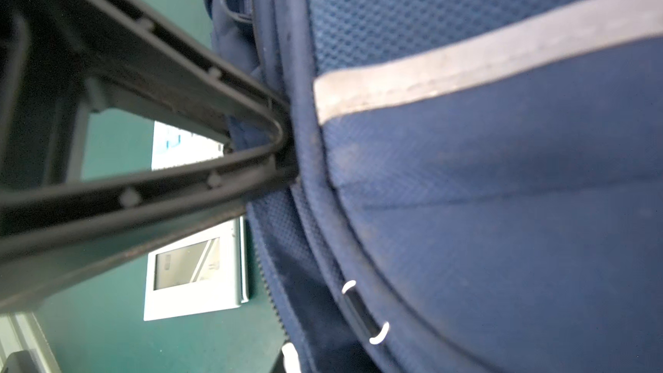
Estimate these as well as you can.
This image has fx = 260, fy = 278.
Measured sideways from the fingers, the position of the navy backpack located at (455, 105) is 1.1 inches to the right.
